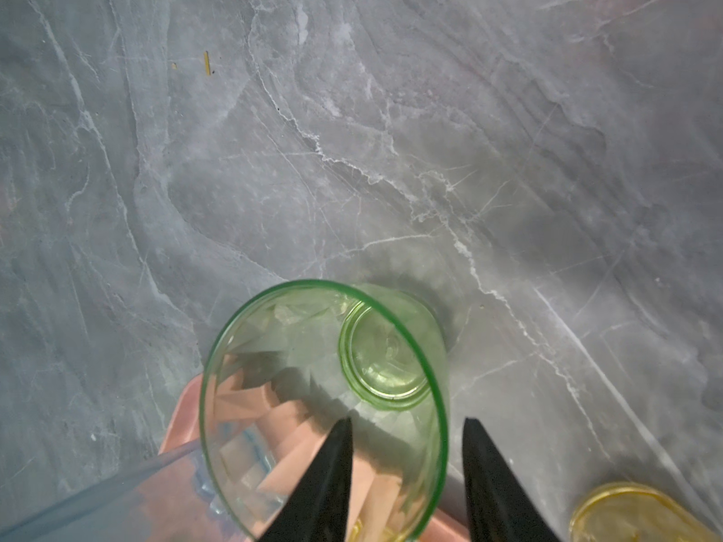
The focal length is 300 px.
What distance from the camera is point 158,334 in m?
0.248

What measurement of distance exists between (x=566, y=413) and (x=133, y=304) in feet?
0.982

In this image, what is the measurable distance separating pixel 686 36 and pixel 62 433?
48.2 centimetres

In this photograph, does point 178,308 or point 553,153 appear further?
point 178,308

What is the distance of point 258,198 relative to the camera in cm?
21.5

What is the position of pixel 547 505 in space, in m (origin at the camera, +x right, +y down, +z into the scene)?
(0.099, 0.116, 0.152)

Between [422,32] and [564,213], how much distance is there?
12.8cm

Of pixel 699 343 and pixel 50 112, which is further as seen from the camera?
pixel 50 112

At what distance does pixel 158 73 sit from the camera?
0.246m

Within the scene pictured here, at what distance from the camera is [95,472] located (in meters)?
0.272

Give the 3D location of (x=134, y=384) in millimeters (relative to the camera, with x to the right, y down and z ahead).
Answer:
(-166, 78, 257)

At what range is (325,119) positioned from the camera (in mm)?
196

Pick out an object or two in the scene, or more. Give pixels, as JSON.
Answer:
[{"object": "amber glass", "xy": [631, 516]}, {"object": "green glass", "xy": [326, 376]}]

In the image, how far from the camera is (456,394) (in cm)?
16.8

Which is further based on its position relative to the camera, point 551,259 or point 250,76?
point 250,76

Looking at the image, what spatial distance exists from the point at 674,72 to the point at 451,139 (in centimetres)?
11.1

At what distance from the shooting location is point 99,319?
270 millimetres

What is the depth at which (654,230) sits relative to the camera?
131mm
